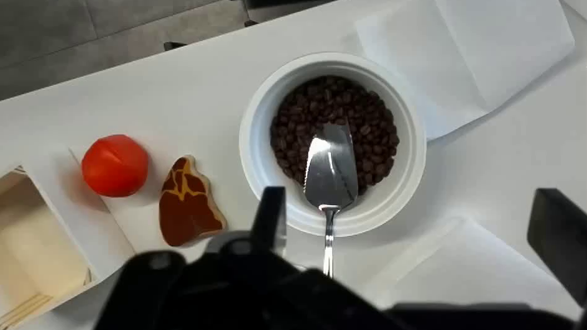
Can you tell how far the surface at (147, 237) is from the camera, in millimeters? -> 486 mm
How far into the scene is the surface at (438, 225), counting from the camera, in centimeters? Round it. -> 43 cm
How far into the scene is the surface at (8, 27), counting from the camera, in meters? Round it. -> 1.31 m
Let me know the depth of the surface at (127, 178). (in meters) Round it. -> 0.43 m
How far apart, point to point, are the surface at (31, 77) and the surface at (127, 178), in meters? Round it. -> 1.09 m
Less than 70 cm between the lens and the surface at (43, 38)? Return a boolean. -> false
